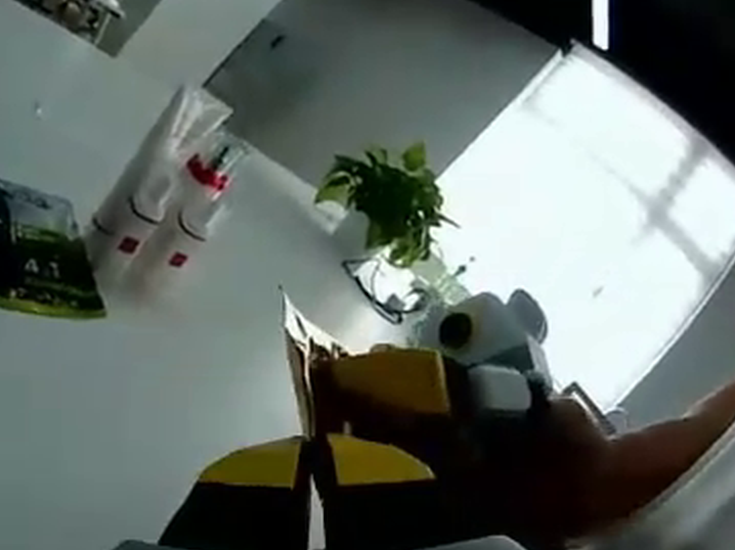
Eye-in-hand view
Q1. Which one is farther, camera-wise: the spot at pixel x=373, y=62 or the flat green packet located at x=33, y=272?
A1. the spot at pixel x=373, y=62

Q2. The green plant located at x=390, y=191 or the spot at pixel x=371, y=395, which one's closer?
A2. the spot at pixel x=371, y=395

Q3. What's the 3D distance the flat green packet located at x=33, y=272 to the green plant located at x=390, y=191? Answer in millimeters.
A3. 964 mm

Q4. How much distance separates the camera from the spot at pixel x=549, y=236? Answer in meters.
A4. 2.317 m

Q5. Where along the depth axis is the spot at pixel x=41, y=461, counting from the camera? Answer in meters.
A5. 0.172 m

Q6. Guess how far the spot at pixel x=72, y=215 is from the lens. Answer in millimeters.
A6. 342 mm

